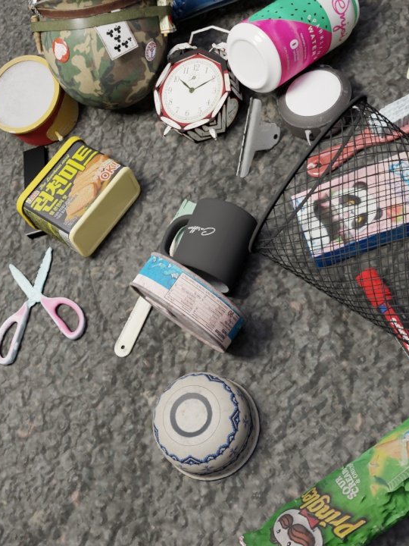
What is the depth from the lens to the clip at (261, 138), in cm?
87.0
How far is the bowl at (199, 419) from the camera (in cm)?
74.4
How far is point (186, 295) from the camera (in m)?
0.745
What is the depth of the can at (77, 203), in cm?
92.2
